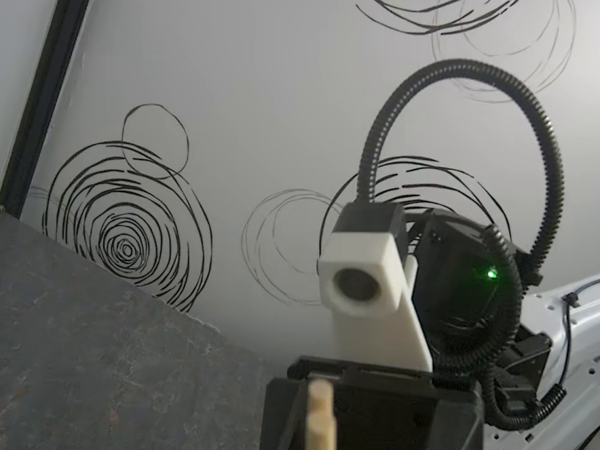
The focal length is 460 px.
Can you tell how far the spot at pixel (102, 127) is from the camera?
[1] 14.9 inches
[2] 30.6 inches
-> 2
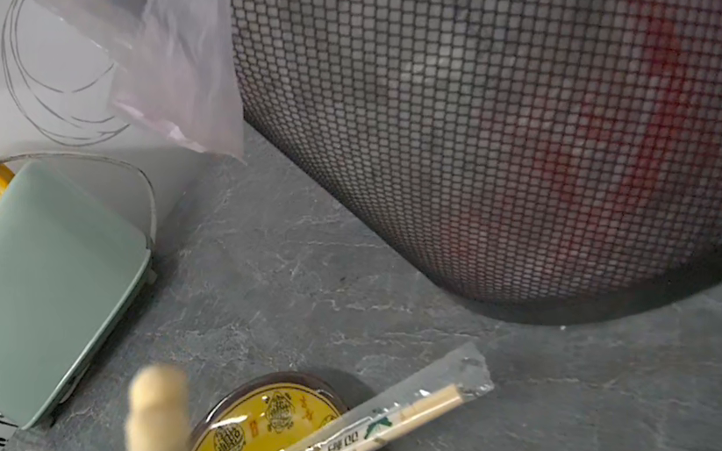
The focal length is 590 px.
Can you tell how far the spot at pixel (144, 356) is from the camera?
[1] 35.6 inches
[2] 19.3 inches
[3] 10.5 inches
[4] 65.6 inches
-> 2
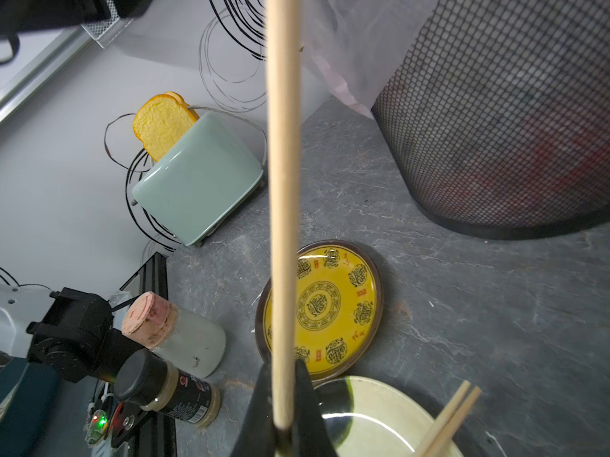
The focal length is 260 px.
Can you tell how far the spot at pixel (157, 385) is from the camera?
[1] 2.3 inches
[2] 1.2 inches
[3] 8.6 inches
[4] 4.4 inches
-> 3
